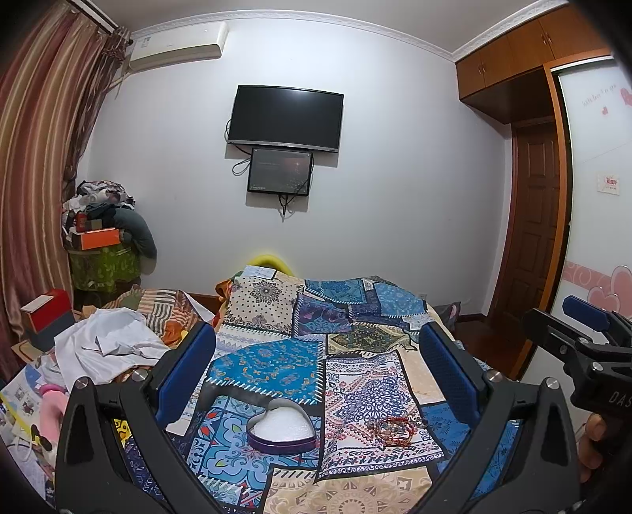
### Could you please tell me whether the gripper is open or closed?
It is open.

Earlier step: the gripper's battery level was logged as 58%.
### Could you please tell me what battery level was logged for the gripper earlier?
The gripper's battery level was logged as 58%.

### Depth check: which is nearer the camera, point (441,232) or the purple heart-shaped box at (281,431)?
purple heart-shaped box at (281,431)

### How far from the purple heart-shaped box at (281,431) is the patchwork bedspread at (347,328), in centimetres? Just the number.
43

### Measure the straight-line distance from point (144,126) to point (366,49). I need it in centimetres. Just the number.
182

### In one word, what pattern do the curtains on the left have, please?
Striped

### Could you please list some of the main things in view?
A bed, a wall-mounted screen, an air conditioner, curtains, a wooden door and overhead cupboards are in view.

